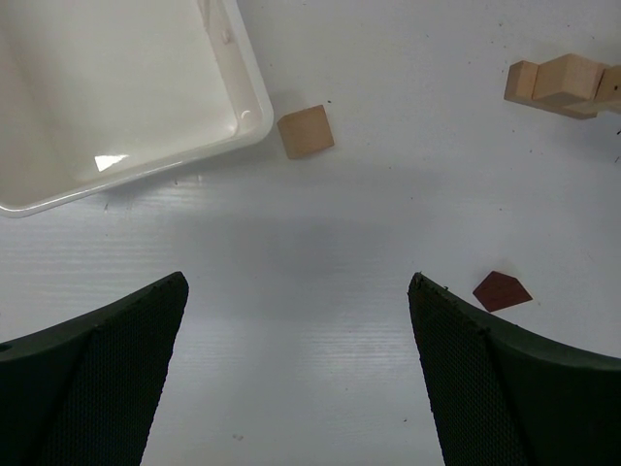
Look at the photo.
Q1. In gripper-forward terms, how far away is the white tray seen at x=121, y=91 from the tips? Tell me briefly.
A1. Still 159 millimeters.

Q2. Determine the axial distance between the fingertips and the maroon block seen at x=499, y=291. Tell me briefly.
A2. 98 millimeters.

Q3. lateral delta fingertips to the maroon block seen at x=499, y=291
Tell me briefly.
A3. 175 millimeters to the right or so.

Q4. I'm aiming for the white tray seen at x=121, y=91: left or right from here? Tell me briefly.
A4. Looks like left.

